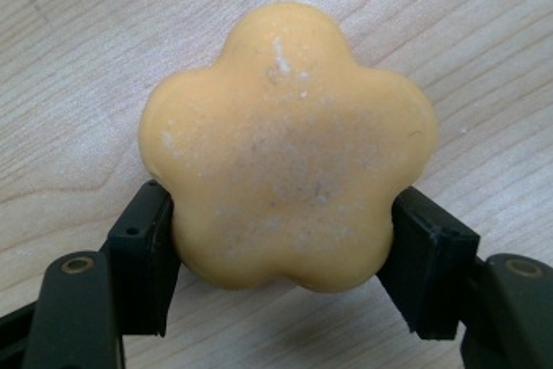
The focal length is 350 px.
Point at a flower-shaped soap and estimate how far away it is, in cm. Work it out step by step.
Pixel: (289, 134)
Edge pixels: (174, 76), (388, 243)
Apparent span = √((388 − 174)² + (243 − 76)²) = 271 px
Actual span ≈ 6.2 cm
Distance from the camera = focal length × actual span / apparent span = 350 × 6.2 / 271 = 8.0 cm
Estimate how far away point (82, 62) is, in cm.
10.1
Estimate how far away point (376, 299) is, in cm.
11.1
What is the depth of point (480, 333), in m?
0.068
